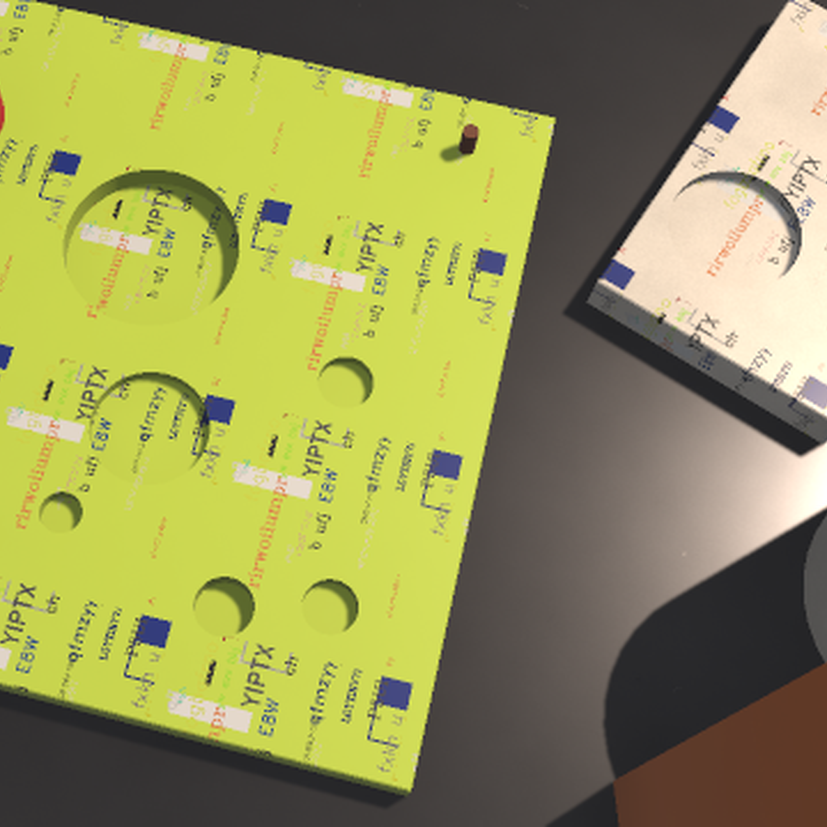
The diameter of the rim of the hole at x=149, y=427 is 4 centimetres.
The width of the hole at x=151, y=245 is 5 centimetres.
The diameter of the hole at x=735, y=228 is 4 centimetres.
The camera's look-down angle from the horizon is 67 degrees.
